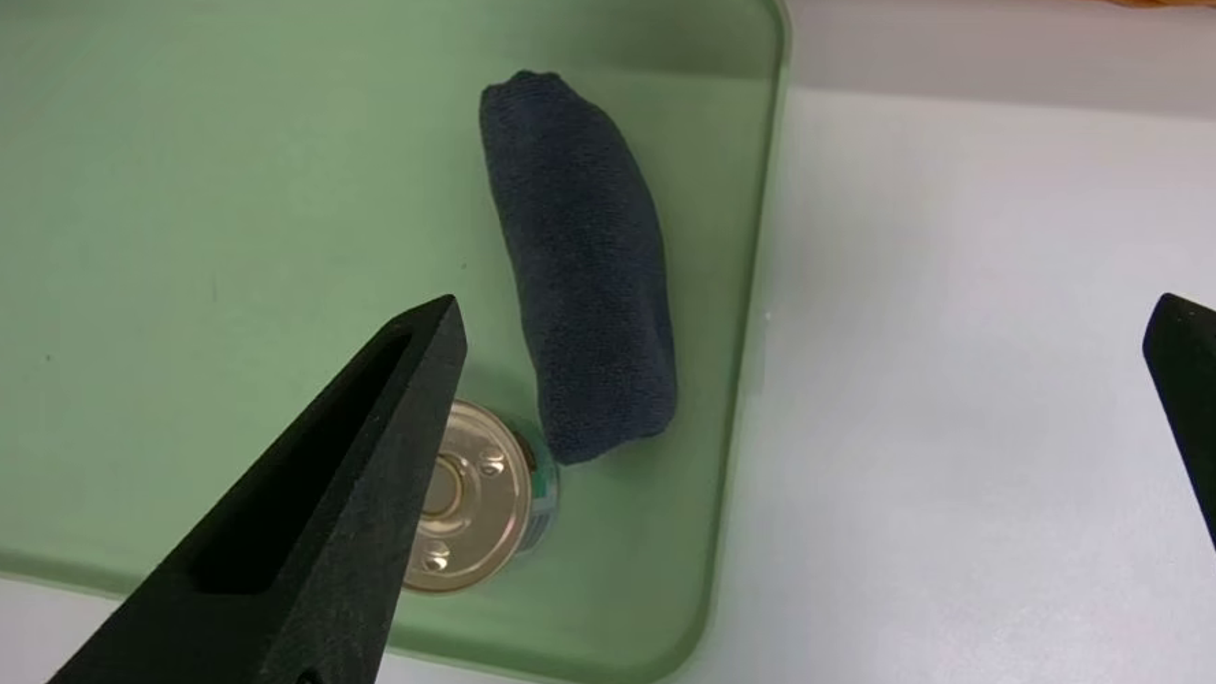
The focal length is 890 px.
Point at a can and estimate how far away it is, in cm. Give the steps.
Location: (480, 508)
Edges: (468, 585), (511, 424)
Span in the image = sqrt((511 - 468)**2 + (585 - 424)**2) = 167 px
Real span ~ 5.5 cm
Depth = focal length * real span / span in the image = 890 * 5.5 / 167 = 29.3 cm
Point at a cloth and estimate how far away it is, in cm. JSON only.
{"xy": [583, 261], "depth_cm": 27.8}
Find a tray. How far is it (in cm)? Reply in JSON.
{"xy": [116, 205], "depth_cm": 36.4}
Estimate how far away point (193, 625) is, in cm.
6.7
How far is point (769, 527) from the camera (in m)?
0.317
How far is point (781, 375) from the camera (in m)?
0.321
